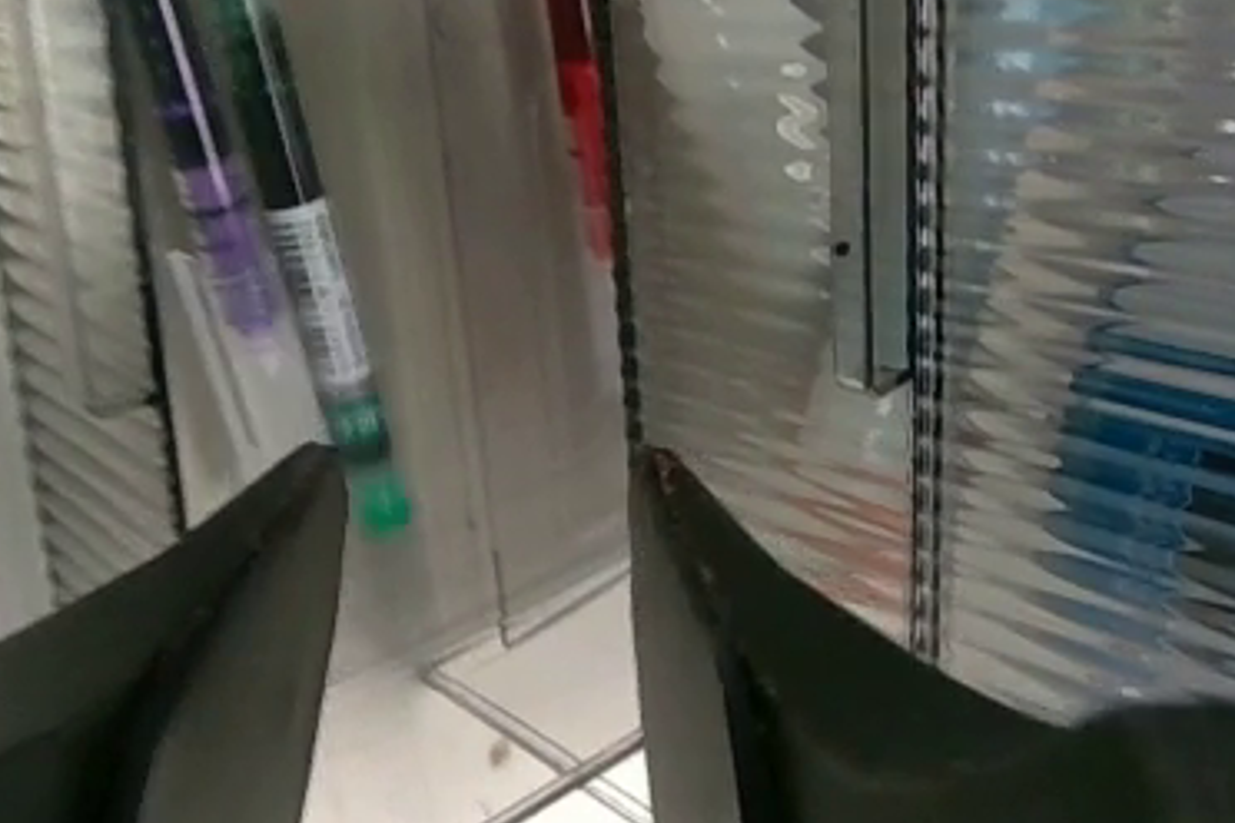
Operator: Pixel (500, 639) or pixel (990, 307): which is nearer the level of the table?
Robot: pixel (500, 639)
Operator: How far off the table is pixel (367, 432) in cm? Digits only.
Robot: 1.7
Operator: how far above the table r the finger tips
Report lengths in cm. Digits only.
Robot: 7.6
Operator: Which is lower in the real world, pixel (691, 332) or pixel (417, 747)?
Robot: pixel (417, 747)
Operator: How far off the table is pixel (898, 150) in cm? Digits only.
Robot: 10.1
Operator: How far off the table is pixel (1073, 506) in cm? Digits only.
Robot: 12.3
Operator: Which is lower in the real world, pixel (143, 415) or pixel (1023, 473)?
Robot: pixel (143, 415)
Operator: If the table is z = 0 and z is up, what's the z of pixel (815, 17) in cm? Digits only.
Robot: 8.8
